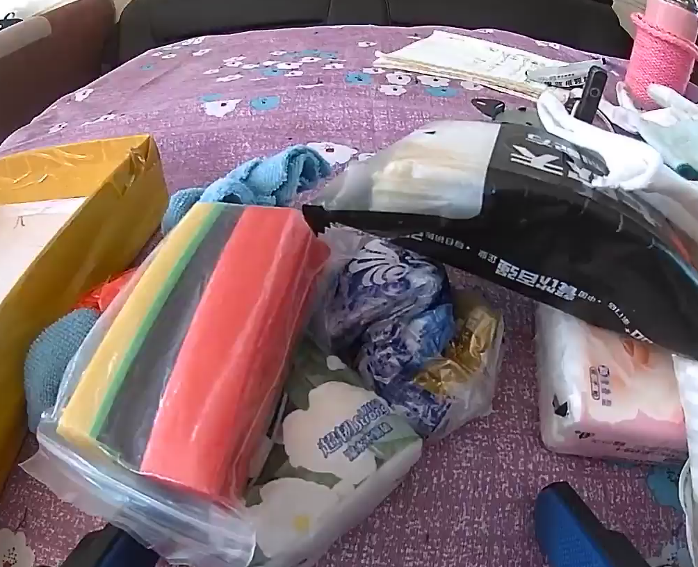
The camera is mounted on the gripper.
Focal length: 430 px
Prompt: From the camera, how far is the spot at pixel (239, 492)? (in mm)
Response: approximately 78 mm

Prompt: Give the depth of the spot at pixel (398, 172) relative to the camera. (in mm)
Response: approximately 100 mm

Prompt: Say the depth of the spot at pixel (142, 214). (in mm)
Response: approximately 182 mm

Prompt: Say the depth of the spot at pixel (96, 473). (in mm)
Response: approximately 78 mm

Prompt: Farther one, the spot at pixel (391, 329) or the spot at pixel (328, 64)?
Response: the spot at pixel (328, 64)

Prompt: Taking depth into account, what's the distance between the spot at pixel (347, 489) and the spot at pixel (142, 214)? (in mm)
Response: approximately 158 mm

